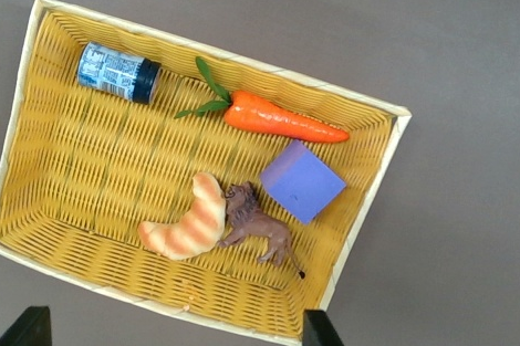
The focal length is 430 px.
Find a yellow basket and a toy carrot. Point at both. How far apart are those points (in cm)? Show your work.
Yellow basket: pixel (94, 161), depth ≈ 51.1 cm
Toy carrot: pixel (249, 112), depth ≈ 45.5 cm
Difference across the image ≈ 18.7 cm
Depth difference = 51.1 - 45.5 = 5.6 cm
Straight-line distance = √(difference across the image² + depth difference²) = √(18.7² + 5.6²) = 19.5 cm
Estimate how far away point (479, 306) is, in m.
0.534
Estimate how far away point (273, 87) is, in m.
0.445
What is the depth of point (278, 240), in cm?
49.3
